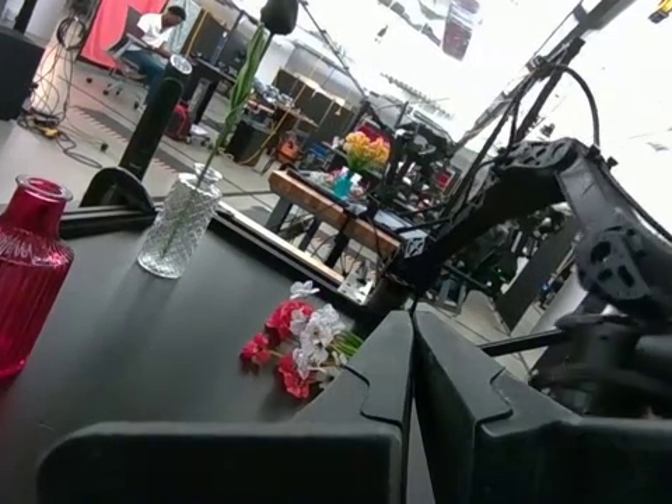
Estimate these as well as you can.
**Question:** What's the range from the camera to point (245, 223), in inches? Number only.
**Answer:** 35.4

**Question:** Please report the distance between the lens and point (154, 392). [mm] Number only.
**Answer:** 370

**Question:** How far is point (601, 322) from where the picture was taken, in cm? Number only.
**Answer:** 30.7

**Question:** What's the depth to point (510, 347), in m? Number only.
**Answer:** 0.747

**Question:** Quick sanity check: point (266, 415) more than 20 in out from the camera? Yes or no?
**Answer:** no

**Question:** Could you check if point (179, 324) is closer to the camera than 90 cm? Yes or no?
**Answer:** yes

